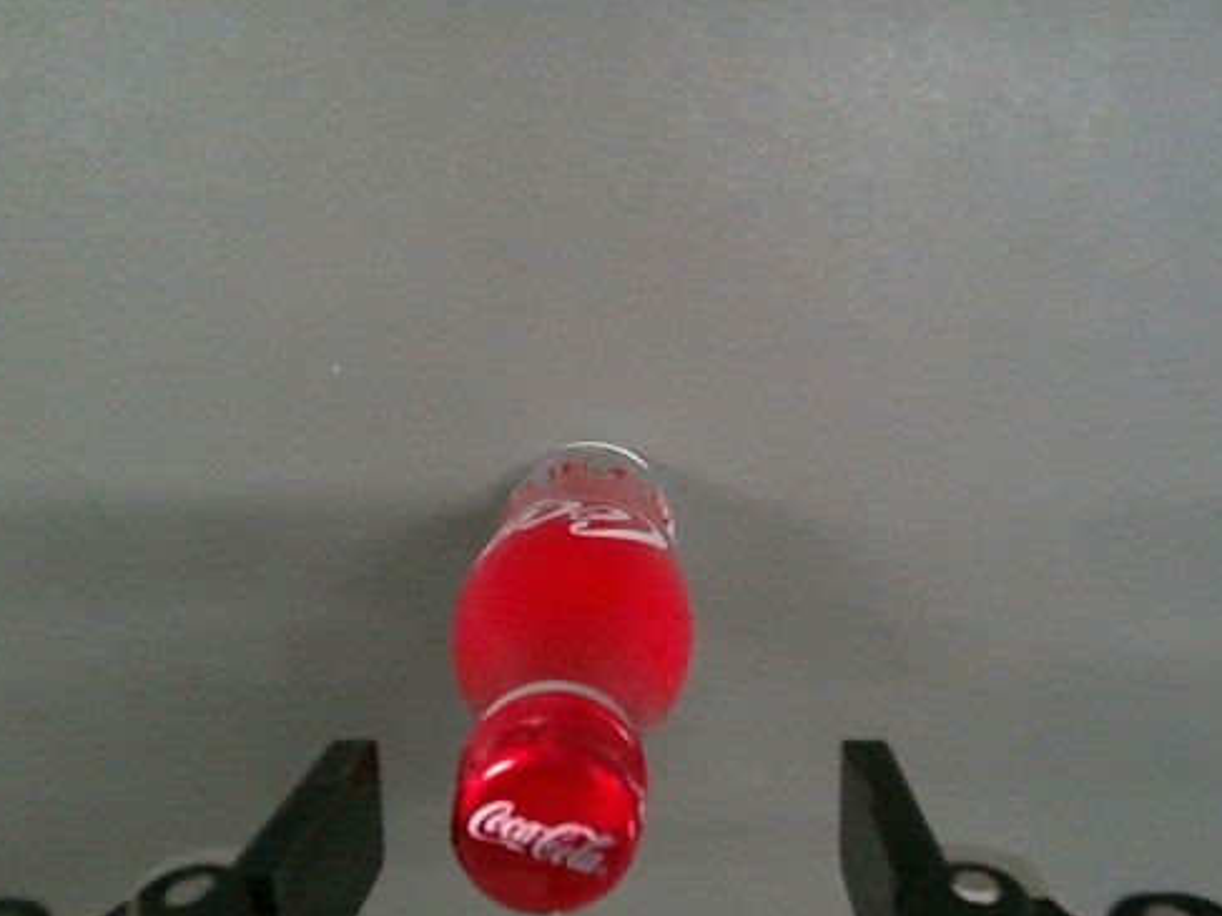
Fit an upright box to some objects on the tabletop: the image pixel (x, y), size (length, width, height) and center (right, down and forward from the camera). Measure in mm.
- red coca-cola bottle: [573, 626], [46, 42, 180], [-7, 27, 225] mm

